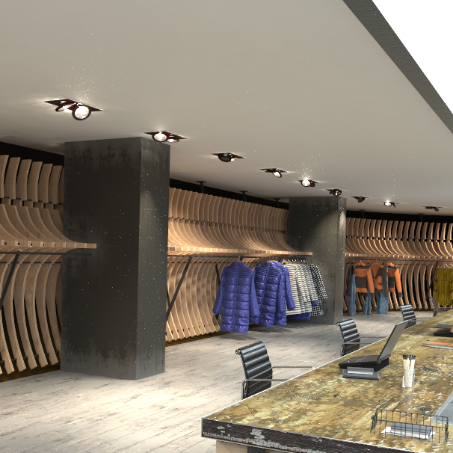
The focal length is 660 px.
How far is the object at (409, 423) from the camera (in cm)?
274.4
